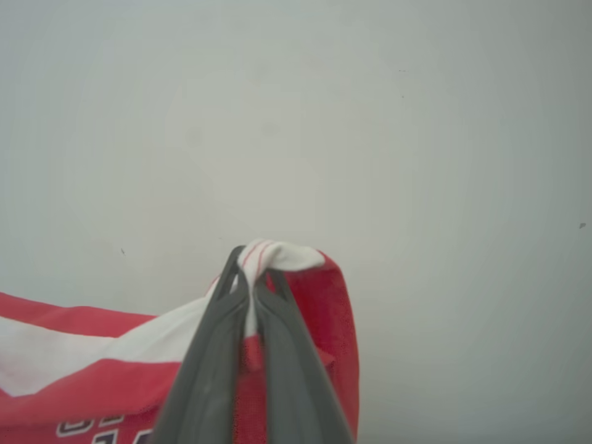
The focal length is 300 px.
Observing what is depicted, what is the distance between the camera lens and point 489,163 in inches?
13.22

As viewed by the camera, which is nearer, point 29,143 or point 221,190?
point 221,190

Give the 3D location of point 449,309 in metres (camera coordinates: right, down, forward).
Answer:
(0.177, 0.102, 0.363)

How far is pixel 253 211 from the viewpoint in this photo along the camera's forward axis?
38.8 cm

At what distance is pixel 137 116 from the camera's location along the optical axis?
1.304ft

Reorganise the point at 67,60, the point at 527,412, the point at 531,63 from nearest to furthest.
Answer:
the point at 531,63 < the point at 527,412 < the point at 67,60

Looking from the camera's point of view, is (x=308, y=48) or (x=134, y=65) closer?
(x=308, y=48)

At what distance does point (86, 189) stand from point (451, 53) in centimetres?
49.6

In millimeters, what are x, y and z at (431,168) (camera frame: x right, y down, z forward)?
(145, -57, 346)

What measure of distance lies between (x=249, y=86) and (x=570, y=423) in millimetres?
552

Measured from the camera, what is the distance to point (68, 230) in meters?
0.447

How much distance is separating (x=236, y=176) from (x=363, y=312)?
23.4cm

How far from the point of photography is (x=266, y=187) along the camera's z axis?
380 mm

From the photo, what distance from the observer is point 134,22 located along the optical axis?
38.6 cm

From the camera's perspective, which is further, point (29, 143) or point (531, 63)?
point (29, 143)

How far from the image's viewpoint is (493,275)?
351mm

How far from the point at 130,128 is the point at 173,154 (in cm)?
7.5

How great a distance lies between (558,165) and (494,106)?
87 millimetres

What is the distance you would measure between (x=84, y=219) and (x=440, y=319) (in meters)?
0.520

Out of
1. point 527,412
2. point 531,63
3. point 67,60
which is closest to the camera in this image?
point 531,63

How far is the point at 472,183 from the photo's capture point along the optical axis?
341 millimetres

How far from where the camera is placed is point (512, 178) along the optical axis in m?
0.335

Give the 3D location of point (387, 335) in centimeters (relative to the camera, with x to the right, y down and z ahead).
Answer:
(11.4, 14.2, 38.0)
